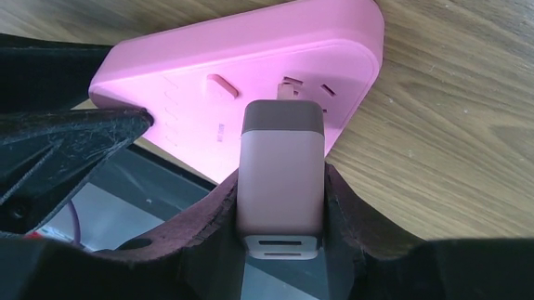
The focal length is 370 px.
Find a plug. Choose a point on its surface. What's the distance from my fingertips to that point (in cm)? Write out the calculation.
Where the fingertips would meet: at (286, 172), depth ≈ 14.9 cm
Plug: at (282, 164), depth ≈ 11.1 cm
Ahead = object depth - fingertip depth = 11.1 - 14.9 = -3.8 cm
Right of the fingertips ≈ 0.0 cm
Down from the fingertips ≈ -0.7 cm
Total distance = √(ahead² + right² + down²) = √((-3.8)² + 0.0² + (-0.7)²) = 3.9 cm
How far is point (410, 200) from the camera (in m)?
0.228
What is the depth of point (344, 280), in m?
0.073
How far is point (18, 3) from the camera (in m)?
0.237
